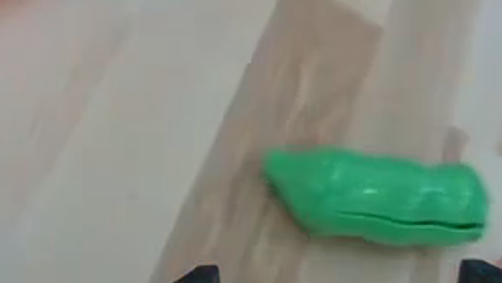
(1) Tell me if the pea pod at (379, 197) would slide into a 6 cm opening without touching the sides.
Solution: Yep.
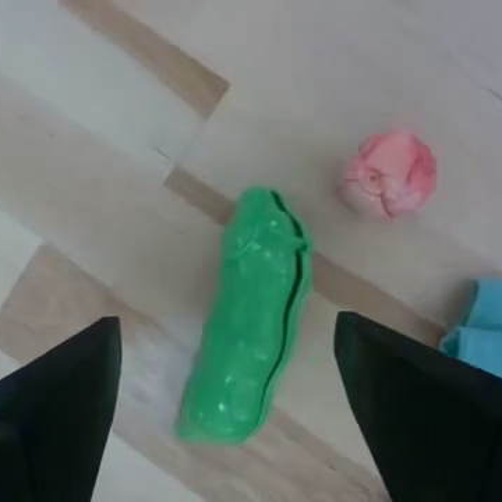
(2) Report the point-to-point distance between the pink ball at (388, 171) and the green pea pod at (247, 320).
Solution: Approximately 6.2 cm.
